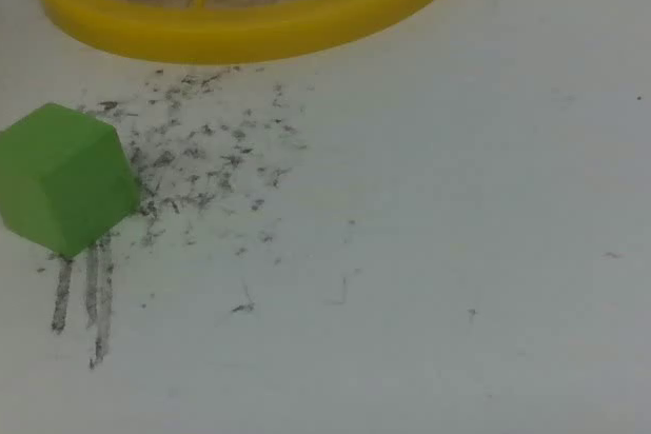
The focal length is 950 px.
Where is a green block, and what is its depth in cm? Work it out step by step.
Location: (54, 166)
Endpoints: (22, 119), (99, 236)
Size in the image = sqrt((99 - 22)^2 + (236 - 119)^2) = 140 px
True size ≈ 4.6 cm
Distance from the camera = focal length * true size / size in the image = 950 * 4.6 / 140 = 31.2 cm
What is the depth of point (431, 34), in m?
0.42
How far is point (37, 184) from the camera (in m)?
0.30
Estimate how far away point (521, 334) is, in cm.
28.6
